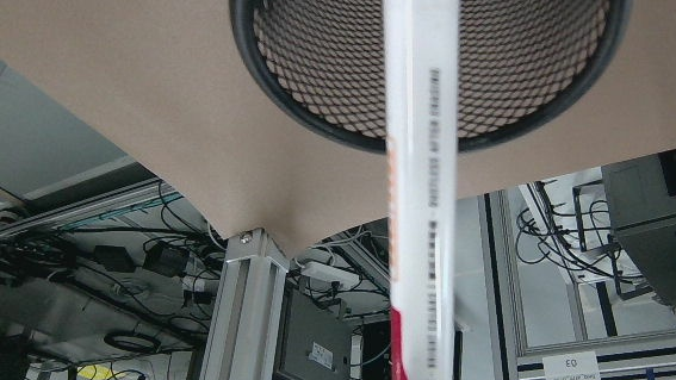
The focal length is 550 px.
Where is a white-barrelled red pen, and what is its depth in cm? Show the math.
Pixel: (421, 194)
Edge pixels: (389, 200), (456, 200)
Size in pixels = 456 - 389 = 67 px
Physical size ≈ 1.3 cm
Distance = focal length · physical size / size in pixels = 550 · 1.3 / 67 = 10.7 cm
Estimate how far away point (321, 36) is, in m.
0.172
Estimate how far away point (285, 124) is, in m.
0.307
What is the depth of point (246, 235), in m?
0.391
